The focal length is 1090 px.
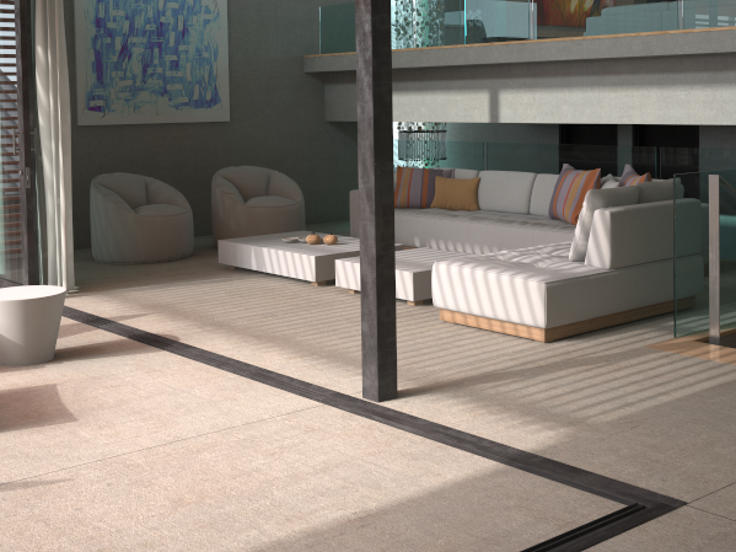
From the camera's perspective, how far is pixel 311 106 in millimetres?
12610

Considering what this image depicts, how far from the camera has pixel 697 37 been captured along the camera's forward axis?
8270mm

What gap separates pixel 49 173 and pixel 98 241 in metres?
1.49

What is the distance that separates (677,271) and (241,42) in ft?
22.6

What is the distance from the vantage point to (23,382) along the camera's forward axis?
599cm

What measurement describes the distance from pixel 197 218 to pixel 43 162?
3317 mm

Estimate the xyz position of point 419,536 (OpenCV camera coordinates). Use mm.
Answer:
(178, 868, 3774)

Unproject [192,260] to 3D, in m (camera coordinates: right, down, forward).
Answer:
(-1.61, -0.16, 10.17)

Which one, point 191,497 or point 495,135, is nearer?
point 191,497

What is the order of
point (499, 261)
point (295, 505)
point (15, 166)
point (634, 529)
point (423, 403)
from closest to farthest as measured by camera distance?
1. point (634, 529)
2. point (295, 505)
3. point (423, 403)
4. point (499, 261)
5. point (15, 166)

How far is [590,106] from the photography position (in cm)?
958

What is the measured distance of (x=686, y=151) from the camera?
943cm

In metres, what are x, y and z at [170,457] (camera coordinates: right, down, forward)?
(-0.81, 0.74, 4.68)

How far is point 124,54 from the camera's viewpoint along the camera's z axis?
11083 mm

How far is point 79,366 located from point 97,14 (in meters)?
5.62

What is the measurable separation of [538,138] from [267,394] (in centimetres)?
750

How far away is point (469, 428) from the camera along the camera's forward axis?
4.86 m

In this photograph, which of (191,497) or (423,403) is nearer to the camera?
(191,497)

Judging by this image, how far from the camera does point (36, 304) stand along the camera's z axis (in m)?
6.26

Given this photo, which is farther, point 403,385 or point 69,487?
point 403,385

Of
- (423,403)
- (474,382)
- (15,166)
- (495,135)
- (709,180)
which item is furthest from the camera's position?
(495,135)

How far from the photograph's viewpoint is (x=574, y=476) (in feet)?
13.8

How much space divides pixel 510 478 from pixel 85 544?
5.11ft
